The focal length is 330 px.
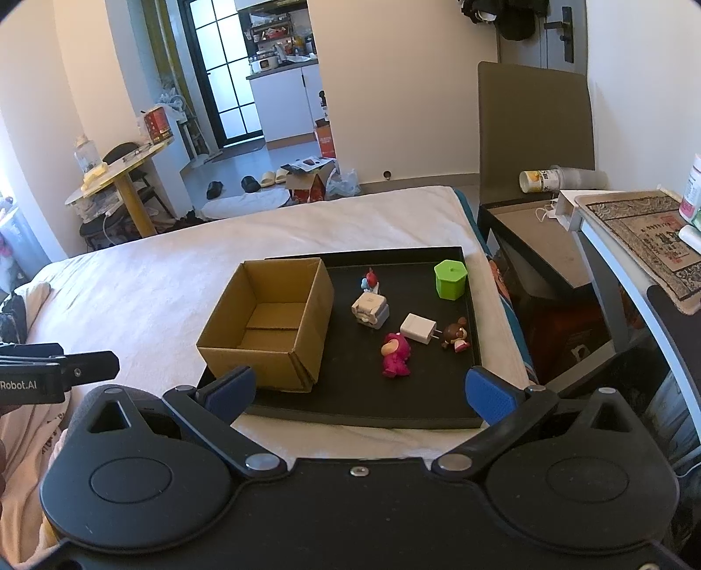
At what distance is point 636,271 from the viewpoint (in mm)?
223

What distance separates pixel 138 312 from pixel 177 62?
10.424 feet

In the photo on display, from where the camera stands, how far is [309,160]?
1742 millimetres

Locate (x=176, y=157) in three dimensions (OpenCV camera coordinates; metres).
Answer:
(-1.718, -1.234, 2.533)

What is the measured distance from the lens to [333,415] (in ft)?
1.25

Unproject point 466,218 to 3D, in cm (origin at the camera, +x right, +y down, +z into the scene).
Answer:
(23.2, -15.5, 67.7)

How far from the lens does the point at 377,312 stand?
48.2cm

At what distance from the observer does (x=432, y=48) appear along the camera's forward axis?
1.22 meters

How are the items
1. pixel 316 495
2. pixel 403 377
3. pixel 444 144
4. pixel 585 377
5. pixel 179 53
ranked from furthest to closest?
1. pixel 179 53
2. pixel 444 144
3. pixel 585 377
4. pixel 403 377
5. pixel 316 495

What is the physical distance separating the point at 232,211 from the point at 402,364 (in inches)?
68.43

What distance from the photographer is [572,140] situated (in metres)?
0.72

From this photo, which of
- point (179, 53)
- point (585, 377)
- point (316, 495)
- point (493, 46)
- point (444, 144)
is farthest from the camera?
point (179, 53)

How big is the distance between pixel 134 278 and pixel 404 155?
4.603ft

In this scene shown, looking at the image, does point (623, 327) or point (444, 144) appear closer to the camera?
point (623, 327)

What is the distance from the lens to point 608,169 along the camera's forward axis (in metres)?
0.68

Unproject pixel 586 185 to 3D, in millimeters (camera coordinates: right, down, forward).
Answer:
(633, -290, 719)

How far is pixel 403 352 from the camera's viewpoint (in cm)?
43.6

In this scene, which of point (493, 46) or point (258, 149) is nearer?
point (493, 46)

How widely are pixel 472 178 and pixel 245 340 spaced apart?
5.205 feet

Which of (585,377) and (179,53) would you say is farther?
(179,53)

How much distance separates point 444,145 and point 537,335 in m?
1.26

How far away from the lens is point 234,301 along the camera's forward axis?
0.49 meters

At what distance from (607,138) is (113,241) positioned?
2.15 metres
